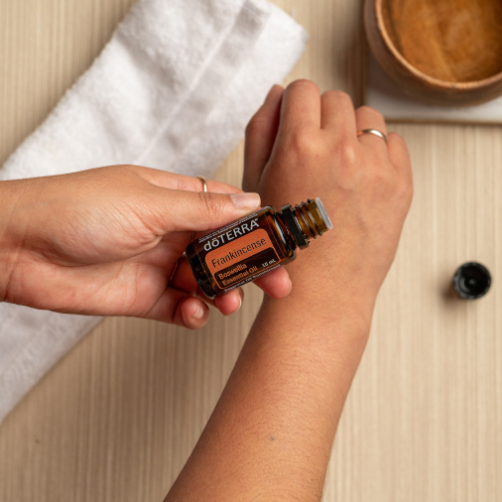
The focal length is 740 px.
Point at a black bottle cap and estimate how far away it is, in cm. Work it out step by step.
Position in the image: (472, 280)
Edges: (455, 290), (488, 271)
Span in the image = sqrt((488 - 455)^2 + (290 - 271)^2) = 38 px
True span ≈ 2.1 cm
Depth = focal length * true span / span in the image = 740 * 2.1 / 38 = 40.9 cm
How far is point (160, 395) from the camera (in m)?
0.406
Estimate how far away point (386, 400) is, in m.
0.402
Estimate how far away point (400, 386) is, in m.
0.402
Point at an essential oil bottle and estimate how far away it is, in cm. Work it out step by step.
Position in the image: (254, 245)
Edges: (194, 274), (325, 212)
Span in the image = sqrt((325 - 194)^2 + (274 - 212)^2) = 145 px
True span ≈ 6.1 cm
Depth = focal length * true span / span in the image = 740 * 6.1 / 145 = 31.1 cm
